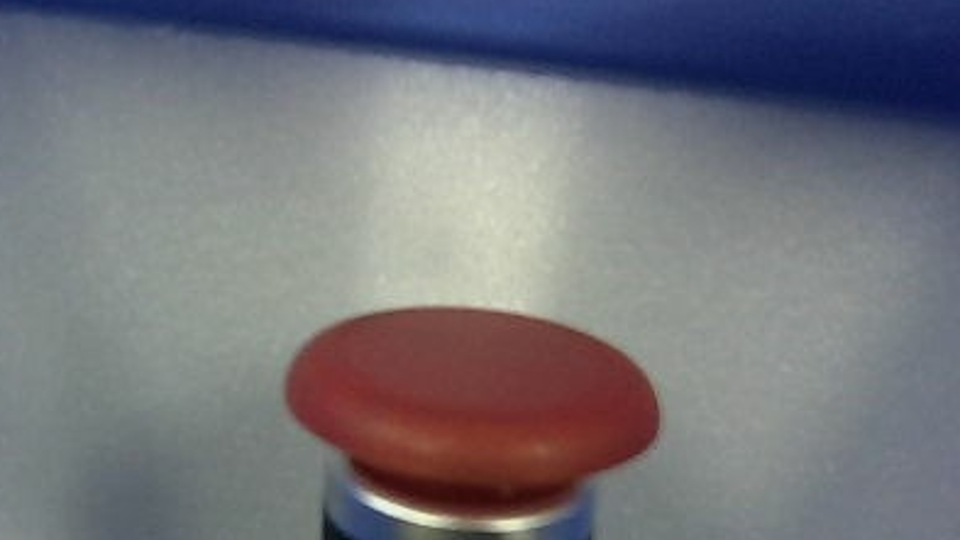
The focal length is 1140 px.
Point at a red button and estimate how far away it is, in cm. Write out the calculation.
Pixel: (450, 404)
Opposite edges: (291, 405), (655, 405)
Apparent span = 655 - 291 = 364 px
Real span ≈ 4.5 cm
Depth = focal length * real span / apparent span = 1140 * 4.5 / 364 = 14.1 cm
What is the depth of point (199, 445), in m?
0.181
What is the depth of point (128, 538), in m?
0.185
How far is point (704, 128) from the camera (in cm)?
16.6
